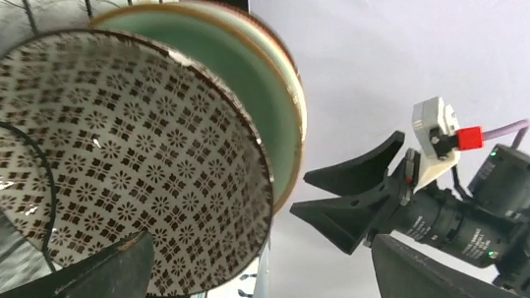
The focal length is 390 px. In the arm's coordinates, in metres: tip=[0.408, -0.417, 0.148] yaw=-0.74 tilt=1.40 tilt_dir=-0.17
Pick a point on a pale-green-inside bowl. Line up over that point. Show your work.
Pale-green-inside bowl: at (254, 83)
Where the gripper would land: (7, 217)
Error right in the image ≈ 0.032 m
Error up in the image ≈ 0.057 m
Image right, in the arm's axes = (cos(yaw), sin(yaw)) = (cos(-0.74), sin(-0.74)) = (0.738, -0.674)
Image up, in the arm's axes = (-sin(yaw), cos(yaw)) = (0.674, 0.738)
Move = error right · image right + error up · image up = 0.032 · (0.738, -0.674) + 0.057 · (0.674, 0.738) = (0.062, 0.020) m
Goal = tip + move = (0.408, -0.417) + (0.062, 0.020) = (0.470, -0.397) m
Distance to move = √(0.062² + 0.020²) = 0.065 m
Lined up before the move (within 0.02 m)? 0.065 ≥ 0.02, so no
